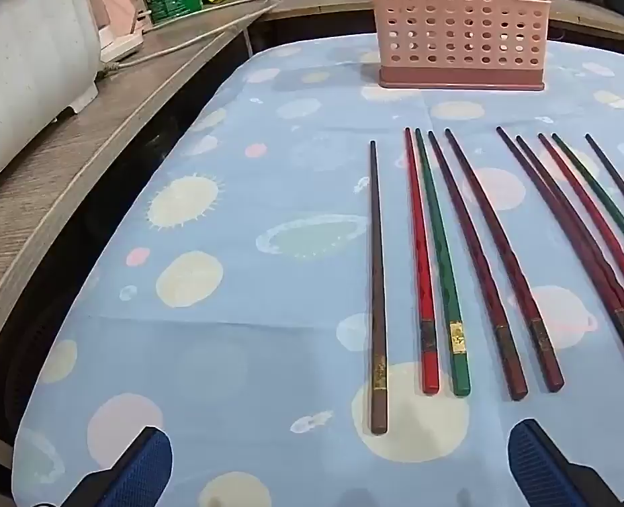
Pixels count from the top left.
Question: Which is further off, the blue patterned tablecloth at (269, 245) or the pink perforated utensil holder at (459, 22)? Reply in plain English.
Answer: The pink perforated utensil holder, by depth.

Question: Can you estimate how far the blue patterned tablecloth at (269, 245) is from the pink perforated utensil holder at (459, 22)? Reply in plain English.
Answer: Estimated: 0.296 metres.

Question: What's the camera depth reading for the wooden counter at (20, 245)? Reply in plain English.
Answer: 0.226 metres.

Question: Camera-to-point (550, 347) range? Reply in plain English.
Answer: About 0.178 metres.

Question: Could you figure out which of point (322, 185) and point (286, 382) is farther away? Reply in plain English.
Answer: Farther: point (322, 185)

Question: depth check: point (147, 264) vs point (559, 283), which is farther
Reply in plain English.
Answer: Point (147, 264), I'd say.

